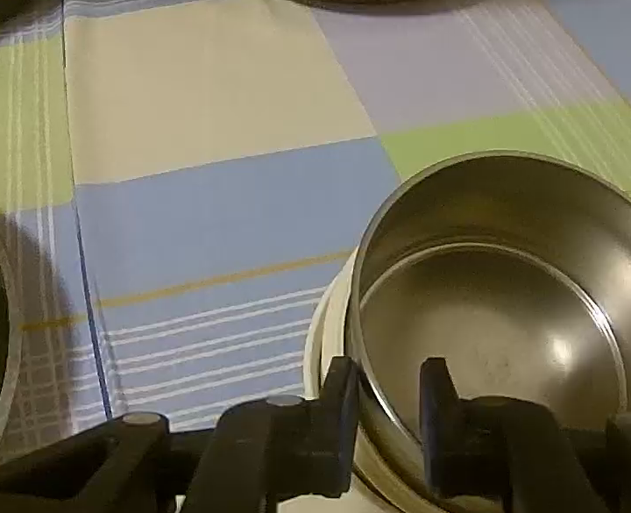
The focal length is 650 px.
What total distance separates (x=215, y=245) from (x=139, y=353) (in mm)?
66

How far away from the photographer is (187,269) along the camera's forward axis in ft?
1.01

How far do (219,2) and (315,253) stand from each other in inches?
8.26

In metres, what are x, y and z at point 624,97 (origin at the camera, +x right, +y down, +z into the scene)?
(0.204, -0.104, 0.388)

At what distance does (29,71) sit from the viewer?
380 mm

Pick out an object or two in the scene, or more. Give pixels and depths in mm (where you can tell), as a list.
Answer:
- steel bowl (515, 289): 211 mm
- white bowl (326, 349)

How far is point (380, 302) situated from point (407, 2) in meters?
0.30

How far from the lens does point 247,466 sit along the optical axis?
8.4 centimetres

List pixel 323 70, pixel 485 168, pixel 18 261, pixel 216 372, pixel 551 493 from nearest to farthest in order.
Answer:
pixel 551 493
pixel 485 168
pixel 216 372
pixel 18 261
pixel 323 70

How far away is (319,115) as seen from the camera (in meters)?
0.36

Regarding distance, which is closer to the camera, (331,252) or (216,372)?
(216,372)

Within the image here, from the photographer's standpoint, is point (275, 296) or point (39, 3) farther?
point (39, 3)

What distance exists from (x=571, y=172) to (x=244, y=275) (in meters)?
0.17

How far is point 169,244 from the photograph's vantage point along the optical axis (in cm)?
31.6

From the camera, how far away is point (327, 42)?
40.1cm

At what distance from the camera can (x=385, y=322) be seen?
0.661ft

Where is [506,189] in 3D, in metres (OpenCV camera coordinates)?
(0.059, -0.021, 0.197)

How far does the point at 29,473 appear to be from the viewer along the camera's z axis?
0.263 ft
